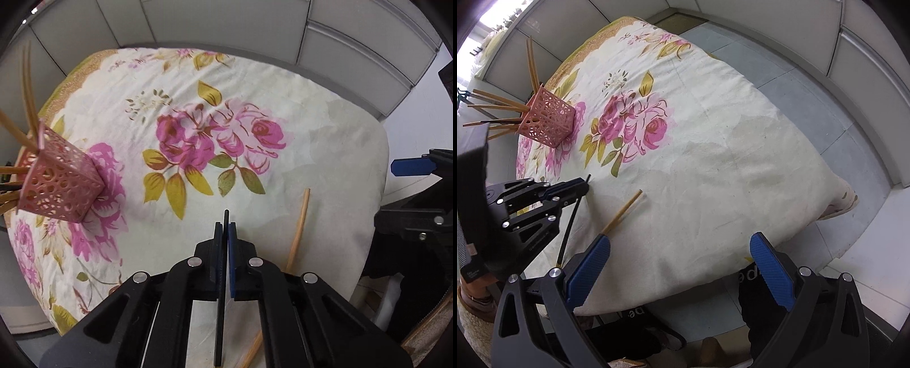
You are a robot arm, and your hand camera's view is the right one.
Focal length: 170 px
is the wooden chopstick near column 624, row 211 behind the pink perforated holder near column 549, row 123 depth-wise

no

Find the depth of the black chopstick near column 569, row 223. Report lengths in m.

0.209 metres

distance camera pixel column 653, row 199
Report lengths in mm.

173 millimetres

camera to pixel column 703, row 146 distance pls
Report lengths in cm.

16.3 centimetres

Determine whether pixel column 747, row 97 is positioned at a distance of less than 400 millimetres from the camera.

yes

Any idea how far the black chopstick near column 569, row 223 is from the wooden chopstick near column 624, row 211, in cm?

10.3 centimetres

